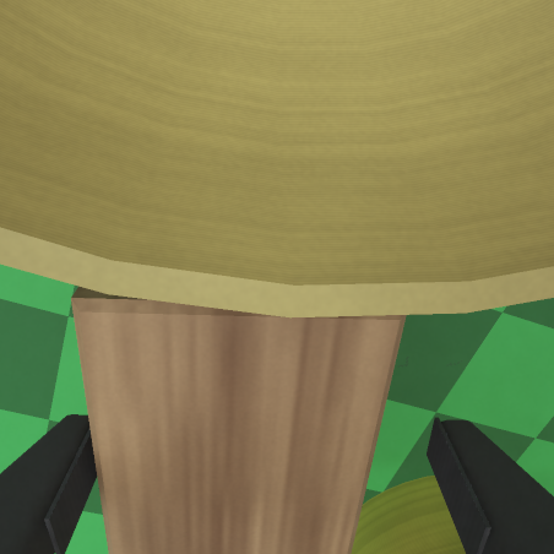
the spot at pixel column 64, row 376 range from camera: 4.1 inches
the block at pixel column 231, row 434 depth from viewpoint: 3.0 inches
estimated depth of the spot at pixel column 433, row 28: 2.5 inches
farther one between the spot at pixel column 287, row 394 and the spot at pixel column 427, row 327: the spot at pixel column 427, row 327
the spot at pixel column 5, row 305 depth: 3.8 inches
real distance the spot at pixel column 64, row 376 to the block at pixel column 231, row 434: 2.0 inches
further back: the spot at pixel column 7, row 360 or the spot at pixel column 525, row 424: the spot at pixel column 525, row 424
